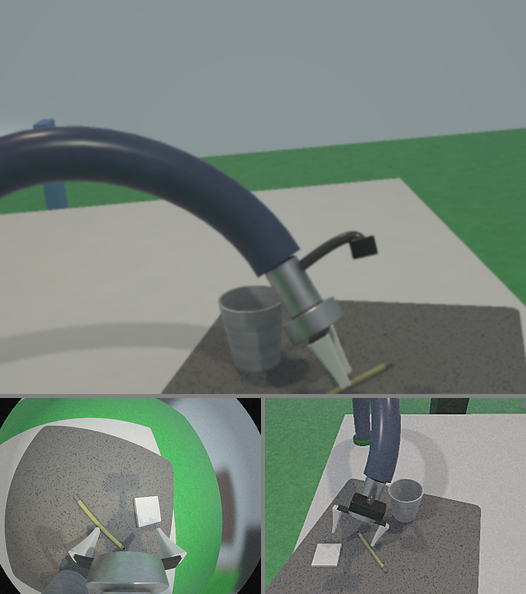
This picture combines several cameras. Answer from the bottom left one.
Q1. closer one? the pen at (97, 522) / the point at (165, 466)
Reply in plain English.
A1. It's the pen at (97, 522).

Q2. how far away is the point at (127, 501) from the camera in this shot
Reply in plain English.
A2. 18.0 cm.

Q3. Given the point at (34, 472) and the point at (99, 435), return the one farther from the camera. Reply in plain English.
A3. the point at (99, 435)

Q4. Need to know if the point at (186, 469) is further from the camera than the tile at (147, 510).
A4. yes

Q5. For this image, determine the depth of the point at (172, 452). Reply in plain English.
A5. Roughly 136.7 cm.

